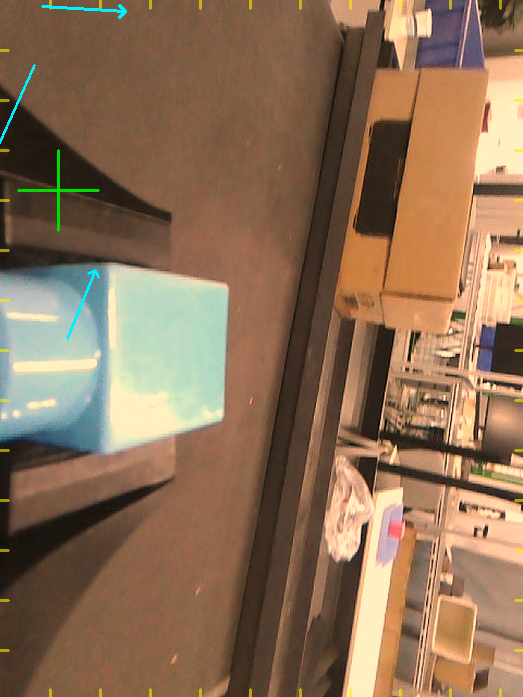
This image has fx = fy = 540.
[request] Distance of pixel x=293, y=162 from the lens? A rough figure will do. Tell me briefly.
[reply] About 95 centimetres from the camera.
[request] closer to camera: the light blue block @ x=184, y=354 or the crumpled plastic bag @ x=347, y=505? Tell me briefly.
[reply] The light blue block is closest.
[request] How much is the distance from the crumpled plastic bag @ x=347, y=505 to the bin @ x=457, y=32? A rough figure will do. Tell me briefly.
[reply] That's roughly 145 centimetres.
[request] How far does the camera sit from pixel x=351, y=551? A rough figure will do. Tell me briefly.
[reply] Around 161 centimetres.
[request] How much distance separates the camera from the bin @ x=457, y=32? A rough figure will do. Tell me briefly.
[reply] About 162 centimetres.
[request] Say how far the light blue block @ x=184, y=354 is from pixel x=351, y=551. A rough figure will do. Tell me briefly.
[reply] Approximately 164 centimetres.
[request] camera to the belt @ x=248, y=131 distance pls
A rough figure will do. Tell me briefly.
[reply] Close to 80 centimetres.
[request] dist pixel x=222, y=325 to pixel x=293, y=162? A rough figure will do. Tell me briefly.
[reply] 89 centimetres or so.
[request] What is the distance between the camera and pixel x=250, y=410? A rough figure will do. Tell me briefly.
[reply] It's 90 centimetres away.
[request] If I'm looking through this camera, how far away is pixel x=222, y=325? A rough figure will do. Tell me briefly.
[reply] It's about 12 centimetres away.
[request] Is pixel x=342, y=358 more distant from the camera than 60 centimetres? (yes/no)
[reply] Yes.
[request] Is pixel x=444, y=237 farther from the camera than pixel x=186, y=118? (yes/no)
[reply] Yes.
